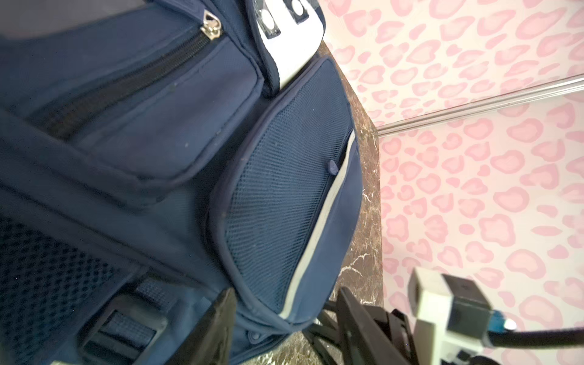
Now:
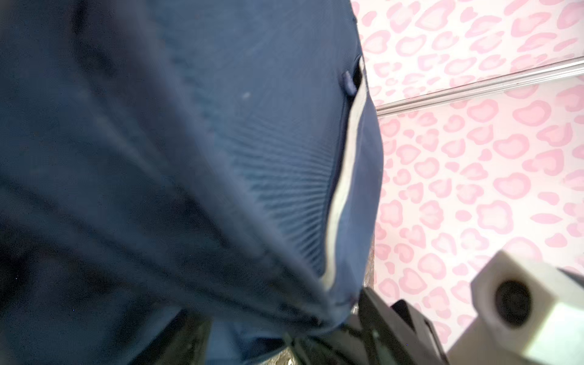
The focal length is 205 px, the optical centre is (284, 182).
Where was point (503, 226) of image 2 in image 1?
[506, 238]
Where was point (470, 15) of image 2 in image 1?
[455, 50]
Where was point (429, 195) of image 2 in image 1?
[433, 210]
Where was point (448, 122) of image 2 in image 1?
[447, 140]
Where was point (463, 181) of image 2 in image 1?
[464, 195]
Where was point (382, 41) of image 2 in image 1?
[377, 74]
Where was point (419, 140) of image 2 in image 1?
[420, 157]
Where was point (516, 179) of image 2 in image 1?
[514, 192]
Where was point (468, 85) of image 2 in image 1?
[462, 106]
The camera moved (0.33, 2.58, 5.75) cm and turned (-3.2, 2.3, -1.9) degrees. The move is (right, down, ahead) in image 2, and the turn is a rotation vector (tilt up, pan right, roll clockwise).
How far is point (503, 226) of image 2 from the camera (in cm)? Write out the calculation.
Match in image 1: (506, 238)
Lens distortion: small
Without the rotation = (506, 238) rotated by (3.2, -2.3, 1.9) degrees = (484, 231)
Parallax in x = 484 - 503 = -19 px
Pixels from centre = 484 - 284 = 200 px
Depth = (focal length * move right - pixels from centre * move ahead) / parallax = (205 * 0.33 - 200 * 5.75) / (-19) = (67.65 - 1150) / (-19) = -1082.35 / (-19) = 57.0 cm
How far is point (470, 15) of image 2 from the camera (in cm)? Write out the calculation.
Match in image 1: (455, 50)
Lens distortion: small, but non-square pixels can throw off triangulation
Depth by eye: about 47.1 cm
